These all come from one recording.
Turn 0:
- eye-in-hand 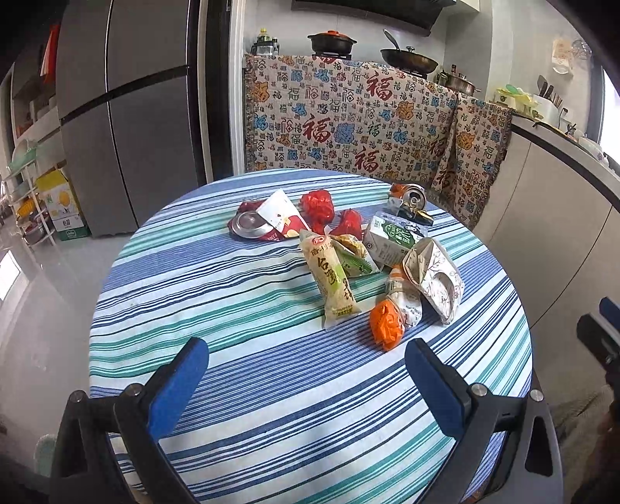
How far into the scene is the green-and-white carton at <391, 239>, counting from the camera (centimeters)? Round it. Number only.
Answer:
28
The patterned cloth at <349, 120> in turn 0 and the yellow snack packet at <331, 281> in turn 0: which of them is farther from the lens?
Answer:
patterned cloth
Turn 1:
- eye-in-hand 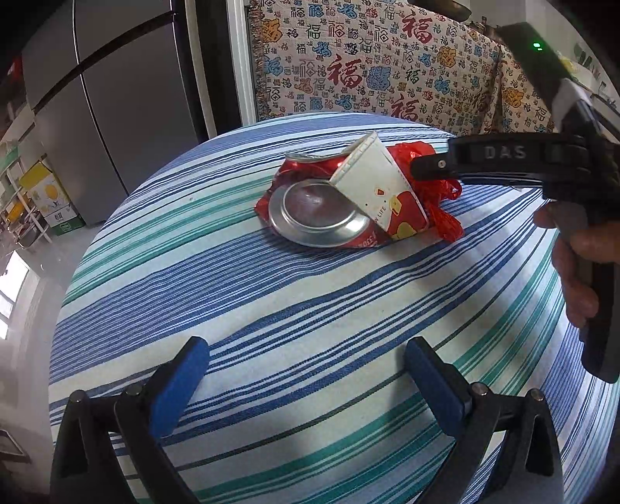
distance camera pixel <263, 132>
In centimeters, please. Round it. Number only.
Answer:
28
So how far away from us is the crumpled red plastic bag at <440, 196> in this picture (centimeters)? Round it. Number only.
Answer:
17
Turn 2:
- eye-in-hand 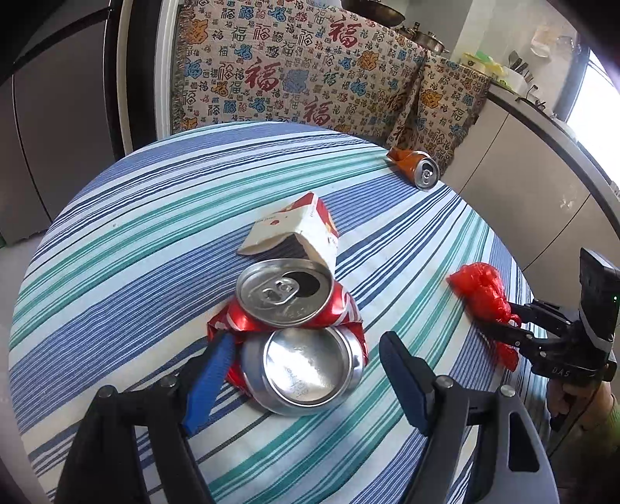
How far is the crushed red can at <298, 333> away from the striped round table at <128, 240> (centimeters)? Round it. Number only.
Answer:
16
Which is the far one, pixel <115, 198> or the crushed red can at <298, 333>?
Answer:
pixel <115, 198>
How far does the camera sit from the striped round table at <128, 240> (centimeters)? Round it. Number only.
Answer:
15
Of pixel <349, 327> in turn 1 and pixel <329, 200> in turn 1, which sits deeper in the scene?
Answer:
pixel <329, 200> in turn 1
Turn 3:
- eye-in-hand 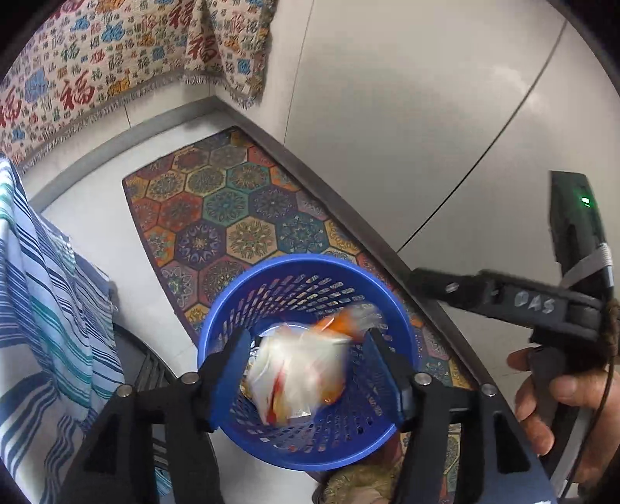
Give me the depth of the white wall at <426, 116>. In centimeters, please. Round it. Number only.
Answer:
27
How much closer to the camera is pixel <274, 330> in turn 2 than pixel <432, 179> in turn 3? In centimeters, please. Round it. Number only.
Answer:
22
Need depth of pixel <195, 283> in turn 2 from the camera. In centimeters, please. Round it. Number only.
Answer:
15
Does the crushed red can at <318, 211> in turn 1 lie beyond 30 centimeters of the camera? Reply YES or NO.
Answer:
NO.
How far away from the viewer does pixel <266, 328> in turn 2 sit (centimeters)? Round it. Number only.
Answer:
11
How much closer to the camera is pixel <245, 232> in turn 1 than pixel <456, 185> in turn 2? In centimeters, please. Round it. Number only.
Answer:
64
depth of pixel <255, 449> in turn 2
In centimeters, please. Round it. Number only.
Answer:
10
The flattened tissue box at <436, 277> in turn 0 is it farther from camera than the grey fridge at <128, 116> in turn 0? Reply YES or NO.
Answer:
NO.
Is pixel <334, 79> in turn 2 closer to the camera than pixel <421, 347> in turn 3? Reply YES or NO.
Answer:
NO.
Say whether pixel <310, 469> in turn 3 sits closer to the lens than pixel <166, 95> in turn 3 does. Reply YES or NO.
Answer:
YES.
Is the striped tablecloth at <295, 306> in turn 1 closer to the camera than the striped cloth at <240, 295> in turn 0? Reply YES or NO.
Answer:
YES.
